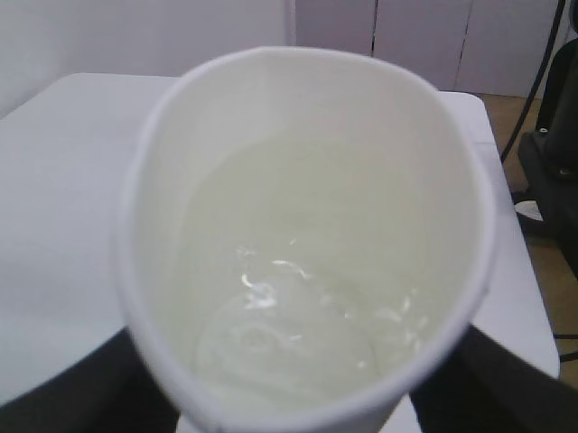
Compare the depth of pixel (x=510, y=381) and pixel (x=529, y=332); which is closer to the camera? pixel (x=510, y=381)
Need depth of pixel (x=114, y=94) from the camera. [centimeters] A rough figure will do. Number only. 61
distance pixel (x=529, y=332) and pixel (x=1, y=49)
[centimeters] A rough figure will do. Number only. 64
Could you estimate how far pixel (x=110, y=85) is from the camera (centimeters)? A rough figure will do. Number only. 63
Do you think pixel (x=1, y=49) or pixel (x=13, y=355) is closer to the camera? pixel (x=13, y=355)
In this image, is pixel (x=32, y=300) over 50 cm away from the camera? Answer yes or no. No
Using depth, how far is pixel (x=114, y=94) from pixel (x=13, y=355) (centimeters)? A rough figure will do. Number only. 41
